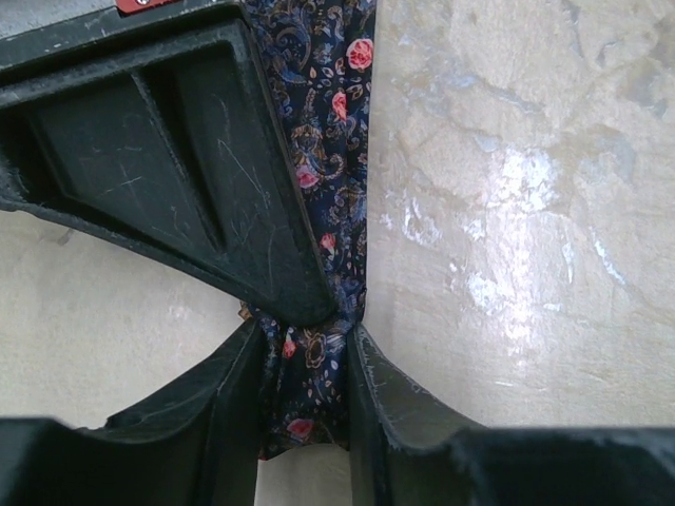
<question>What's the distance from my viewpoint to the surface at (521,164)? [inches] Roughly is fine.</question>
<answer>7</answer>
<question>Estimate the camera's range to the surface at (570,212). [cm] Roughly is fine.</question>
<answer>16</answer>
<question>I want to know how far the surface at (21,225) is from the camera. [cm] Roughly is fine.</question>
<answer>17</answer>
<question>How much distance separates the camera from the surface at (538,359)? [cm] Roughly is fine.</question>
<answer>15</answer>
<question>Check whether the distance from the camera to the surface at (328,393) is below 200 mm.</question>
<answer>yes</answer>
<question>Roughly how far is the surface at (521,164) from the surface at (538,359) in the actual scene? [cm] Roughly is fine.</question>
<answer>7</answer>
